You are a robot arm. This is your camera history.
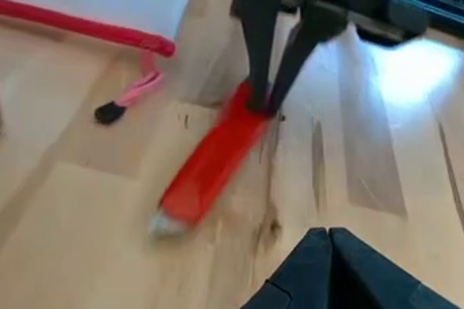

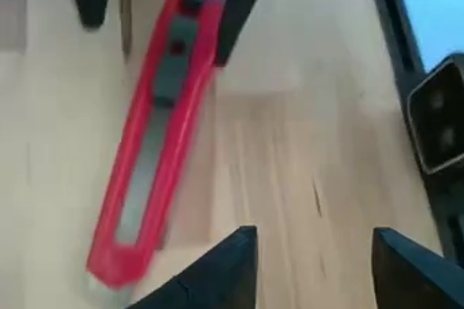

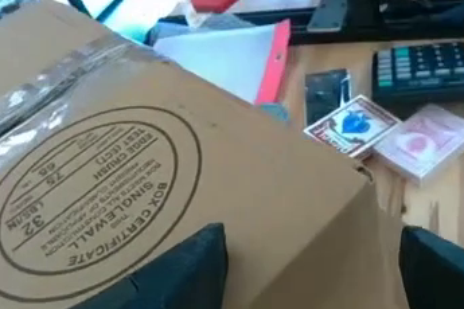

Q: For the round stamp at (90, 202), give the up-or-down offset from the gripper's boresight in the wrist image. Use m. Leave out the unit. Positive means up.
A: 0.003
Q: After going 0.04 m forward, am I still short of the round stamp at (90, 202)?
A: No
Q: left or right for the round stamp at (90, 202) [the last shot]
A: left
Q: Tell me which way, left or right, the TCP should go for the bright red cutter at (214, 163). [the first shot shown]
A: left
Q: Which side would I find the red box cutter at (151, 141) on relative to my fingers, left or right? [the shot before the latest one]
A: left
